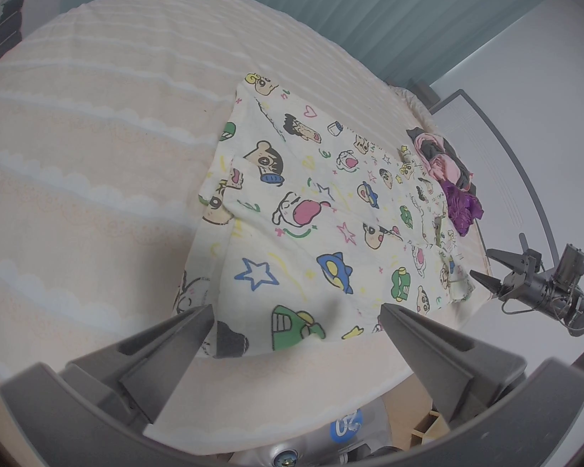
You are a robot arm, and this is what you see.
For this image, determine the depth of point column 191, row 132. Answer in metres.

Maybe 0.145 metres.

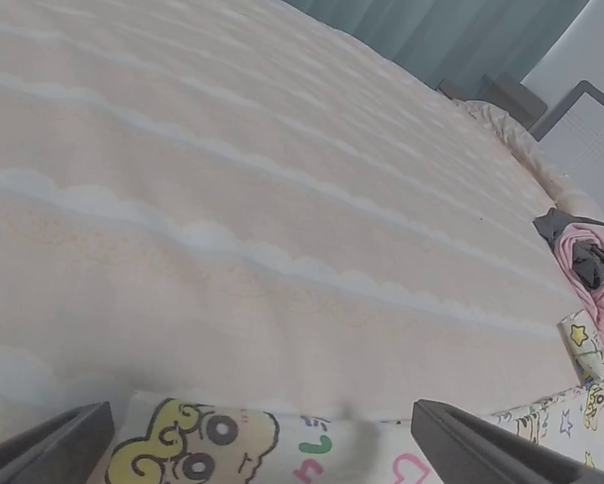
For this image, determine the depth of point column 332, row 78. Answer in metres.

Maybe 0.442 metres.

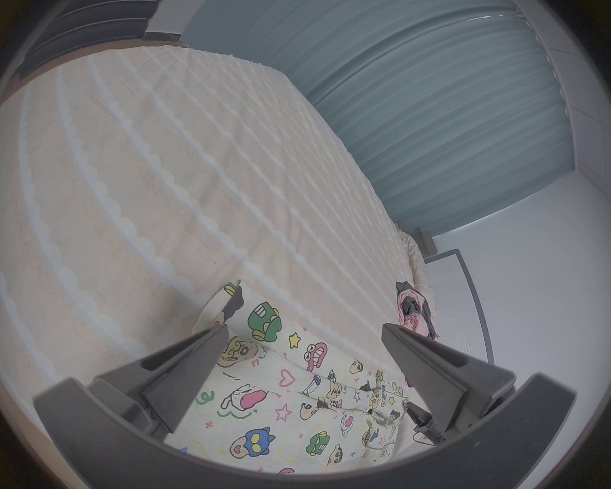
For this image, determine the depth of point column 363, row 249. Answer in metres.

Maybe 0.550 metres.

